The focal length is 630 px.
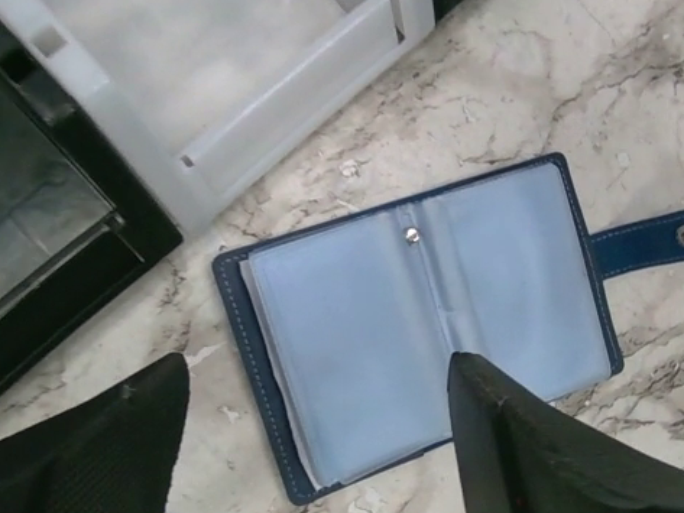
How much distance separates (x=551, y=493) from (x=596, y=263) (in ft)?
0.72

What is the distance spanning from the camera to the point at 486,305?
0.844ft

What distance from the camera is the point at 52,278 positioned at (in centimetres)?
19.0

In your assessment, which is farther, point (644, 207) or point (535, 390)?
point (644, 207)

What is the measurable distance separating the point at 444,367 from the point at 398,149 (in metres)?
0.09

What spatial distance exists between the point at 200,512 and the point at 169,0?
196 mm

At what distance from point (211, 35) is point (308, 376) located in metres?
0.14

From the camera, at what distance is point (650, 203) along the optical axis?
0.954 feet

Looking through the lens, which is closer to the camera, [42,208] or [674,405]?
[42,208]

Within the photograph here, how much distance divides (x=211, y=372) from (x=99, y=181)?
0.09m

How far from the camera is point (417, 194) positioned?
265 millimetres

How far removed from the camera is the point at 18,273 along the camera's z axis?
22.6 centimetres

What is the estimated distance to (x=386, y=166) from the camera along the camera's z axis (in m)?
0.26

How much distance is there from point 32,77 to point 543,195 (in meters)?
0.19

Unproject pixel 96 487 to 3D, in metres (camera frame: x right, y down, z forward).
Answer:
(-0.036, 0.034, 0.091)

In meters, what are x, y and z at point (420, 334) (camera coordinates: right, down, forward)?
(0.032, 0.032, 0.253)

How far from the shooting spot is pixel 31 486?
0.07 metres

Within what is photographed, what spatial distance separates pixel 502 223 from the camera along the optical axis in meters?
0.26

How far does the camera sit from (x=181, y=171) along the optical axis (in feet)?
0.64

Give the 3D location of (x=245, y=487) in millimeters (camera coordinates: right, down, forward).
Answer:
(-38, 91, 242)

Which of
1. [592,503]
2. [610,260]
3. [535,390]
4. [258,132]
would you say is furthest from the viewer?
[610,260]

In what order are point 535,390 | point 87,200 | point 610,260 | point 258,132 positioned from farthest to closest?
point 610,260 > point 535,390 > point 87,200 > point 258,132

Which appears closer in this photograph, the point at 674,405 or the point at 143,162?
the point at 143,162
